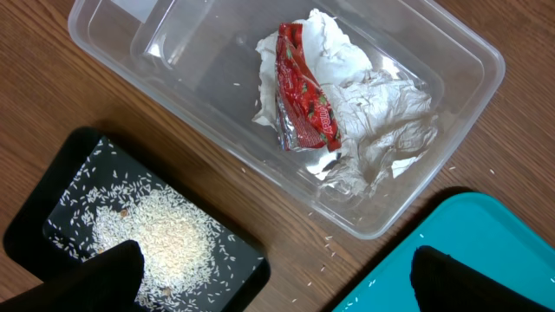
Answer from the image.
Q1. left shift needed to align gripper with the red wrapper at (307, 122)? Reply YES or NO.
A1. NO

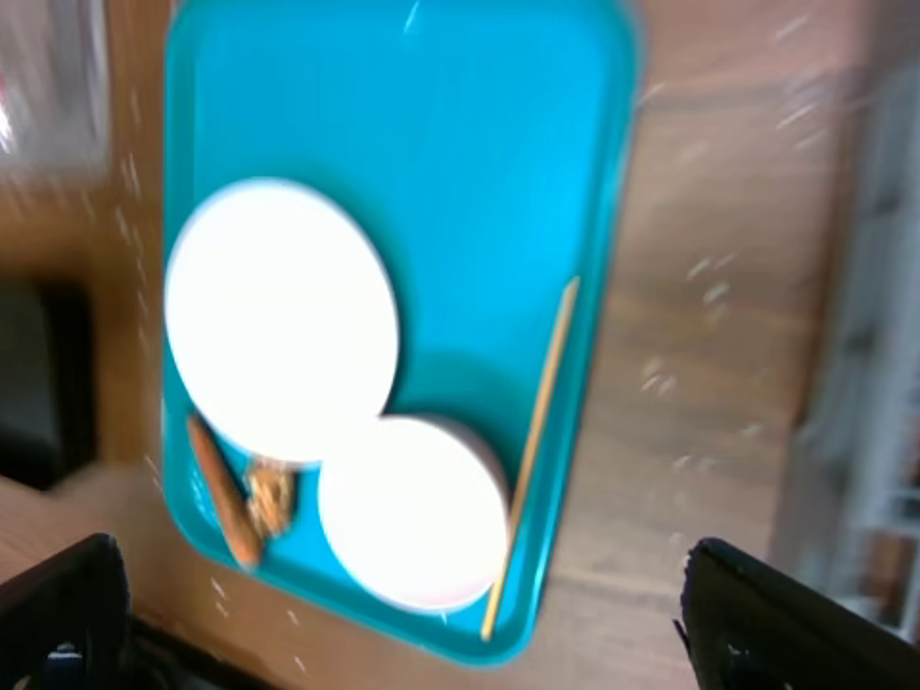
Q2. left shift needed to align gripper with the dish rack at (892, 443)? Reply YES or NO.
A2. NO

